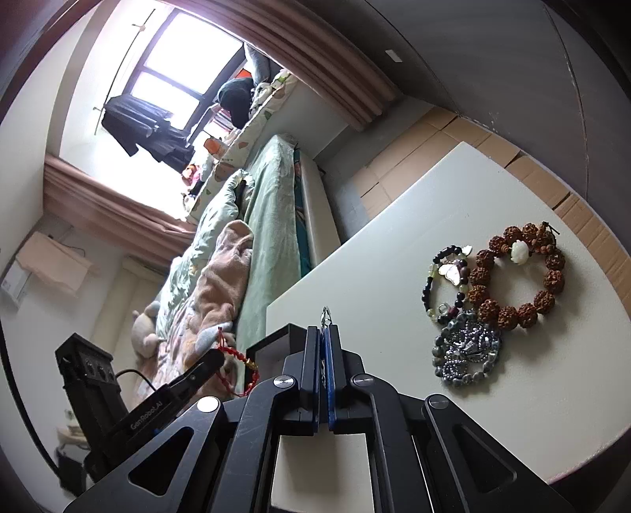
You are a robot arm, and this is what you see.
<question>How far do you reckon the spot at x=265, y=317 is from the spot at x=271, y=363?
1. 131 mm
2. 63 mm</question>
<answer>1</answer>
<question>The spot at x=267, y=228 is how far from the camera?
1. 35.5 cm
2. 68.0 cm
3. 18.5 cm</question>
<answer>2</answer>
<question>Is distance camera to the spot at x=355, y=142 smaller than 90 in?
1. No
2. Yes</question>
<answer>2</answer>
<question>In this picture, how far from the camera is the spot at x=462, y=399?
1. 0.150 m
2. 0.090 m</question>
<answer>1</answer>
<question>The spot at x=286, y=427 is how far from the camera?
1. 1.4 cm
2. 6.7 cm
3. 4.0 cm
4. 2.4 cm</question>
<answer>2</answer>
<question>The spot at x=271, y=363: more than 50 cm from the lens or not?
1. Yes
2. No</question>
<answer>2</answer>
